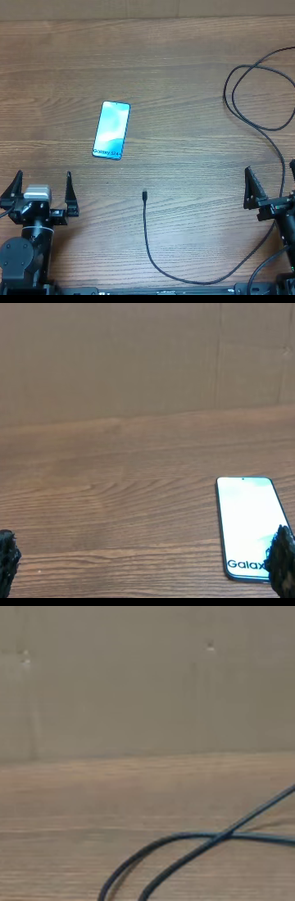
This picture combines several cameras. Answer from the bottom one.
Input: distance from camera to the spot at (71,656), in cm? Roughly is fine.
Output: 58 centimetres
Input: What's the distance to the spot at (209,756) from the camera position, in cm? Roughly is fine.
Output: 60 centimetres
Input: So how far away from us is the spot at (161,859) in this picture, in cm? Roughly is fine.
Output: 44 centimetres
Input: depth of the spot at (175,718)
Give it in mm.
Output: 602 millimetres
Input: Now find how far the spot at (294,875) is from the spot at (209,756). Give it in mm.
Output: 206 millimetres
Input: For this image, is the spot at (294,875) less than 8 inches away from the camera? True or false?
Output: false
